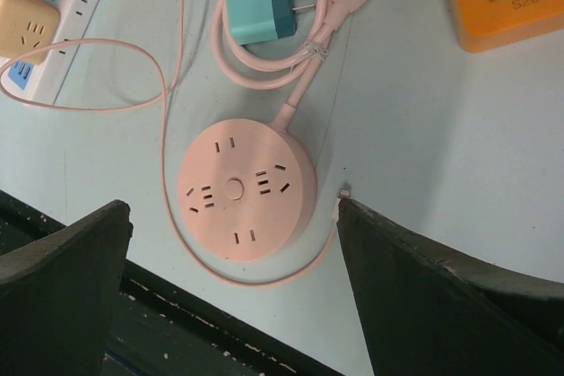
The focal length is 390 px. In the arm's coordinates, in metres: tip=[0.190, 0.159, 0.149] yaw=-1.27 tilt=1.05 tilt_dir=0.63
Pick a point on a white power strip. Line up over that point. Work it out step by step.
White power strip: at (31, 82)
Where the gripper would land: (331, 199)
Offset right in the picture ~ -0.281 m
Offset up in the picture ~ 0.112 m
Picture right, in the arm's axes = (cos(yaw), sin(yaw)) = (cos(-1.27), sin(-1.27)) = (0.296, -0.955)
Picture up, in the arm's axes = (-sin(yaw), cos(yaw)) = (0.955, 0.296)
Move = offset right * picture right + offset up * picture up = -0.281 * (0.296, -0.955) + 0.112 * (0.955, 0.296) = (0.024, 0.302) m
New position = tip + move = (0.190, 0.159) + (0.024, 0.302) = (0.214, 0.461) m
Length of the move = sqrt(0.024**2 + 0.302**2) = 0.303 m
Lined up before the move (within 0.02 m)? 0.303 >= 0.02, so no
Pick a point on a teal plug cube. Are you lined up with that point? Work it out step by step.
Teal plug cube: at (261, 21)
Where the gripper would land: (331, 199)
Offset right in the picture ~ -0.034 m
Offset up in the picture ~ 0.119 m
Picture right, in the arm's axes = (cos(yaw), sin(yaw)) = (cos(-1.27), sin(-1.27)) = (0.296, -0.955)
Picture up, in the arm's axes = (-sin(yaw), cos(yaw)) = (0.955, 0.296)
Move = offset right * picture right + offset up * picture up = -0.034 * (0.296, -0.955) + 0.119 * (0.955, 0.296) = (0.104, 0.068) m
New position = tip + move = (0.190, 0.159) + (0.104, 0.068) = (0.294, 0.227) m
Length of the move = sqrt(0.104**2 + 0.068**2) = 0.124 m
Lined up (within 0.02 m)? 0.124 >= 0.02, so no
